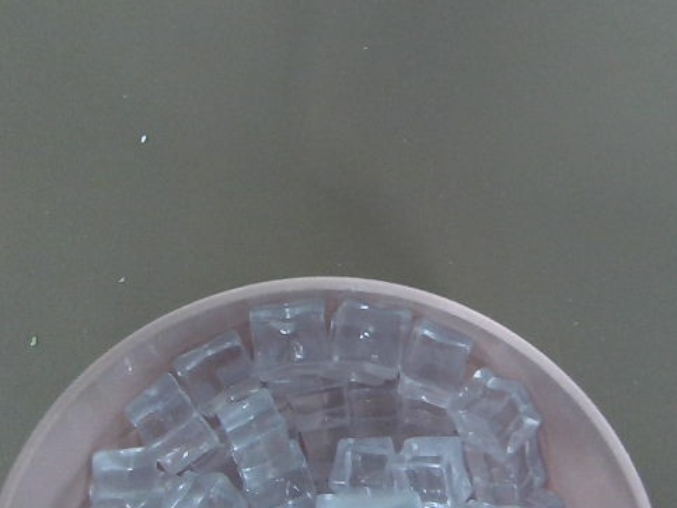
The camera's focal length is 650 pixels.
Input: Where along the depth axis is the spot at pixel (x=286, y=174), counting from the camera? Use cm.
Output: Close to 28.2 centimeters.
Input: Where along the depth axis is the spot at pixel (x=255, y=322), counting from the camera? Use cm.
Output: Close to 21.0 centimeters.
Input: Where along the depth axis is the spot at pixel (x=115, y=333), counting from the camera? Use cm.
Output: Close to 28.6 centimeters.
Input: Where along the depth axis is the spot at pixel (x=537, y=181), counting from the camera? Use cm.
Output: Close to 27.5 centimeters.
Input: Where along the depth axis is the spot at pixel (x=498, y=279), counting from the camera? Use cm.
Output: Close to 27.6 centimeters.
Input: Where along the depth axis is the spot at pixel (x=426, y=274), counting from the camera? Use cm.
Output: Close to 27.8 centimeters.
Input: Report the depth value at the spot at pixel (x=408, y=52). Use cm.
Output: Looks like 27.8 centimeters.
